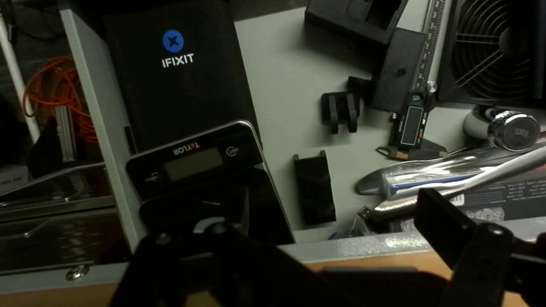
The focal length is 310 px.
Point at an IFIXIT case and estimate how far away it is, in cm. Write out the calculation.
Position in the image: (178, 85)
Opposite edges: (121, 90), (242, 62)
Size in pixels = sqrt((242 - 121)^2 + (90 - 62)^2) = 124 px
Real size ≈ 13.5 cm
Depth = focal length * real size / size in pixels = 310 * 13.5 / 124 = 33.8 cm
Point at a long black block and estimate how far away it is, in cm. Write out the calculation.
Position in the image: (315, 189)
Opposite edges: (309, 157), (319, 224)
Size in pixels = sqrt((319 - 309)^2 + (224 - 157)^2) = 68 px
Real size ≈ 7.9 cm
Depth = focal length * real size / size in pixels = 310 * 7.9 / 68 = 36.0 cm
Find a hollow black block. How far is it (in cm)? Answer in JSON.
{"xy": [358, 19], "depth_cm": 28.7}
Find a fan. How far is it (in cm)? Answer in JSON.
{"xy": [490, 47], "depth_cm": 30.9}
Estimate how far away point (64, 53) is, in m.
1.165
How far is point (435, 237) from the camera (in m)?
0.142
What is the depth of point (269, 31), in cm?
33.3
